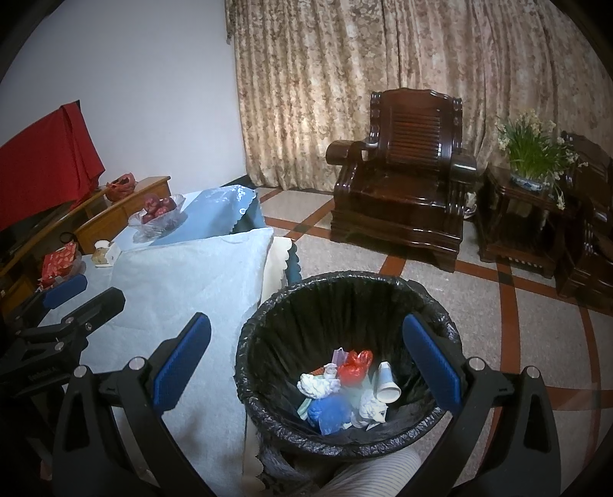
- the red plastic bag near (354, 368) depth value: 45.3 cm
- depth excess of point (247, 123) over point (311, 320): 184.4 cm
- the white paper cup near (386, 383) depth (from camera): 40.0 cm
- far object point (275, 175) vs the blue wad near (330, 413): point (275, 175)
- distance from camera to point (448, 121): 122.4 cm
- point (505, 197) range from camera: 91.6 cm
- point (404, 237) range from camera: 120.8 cm
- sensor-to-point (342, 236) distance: 147.1 cm
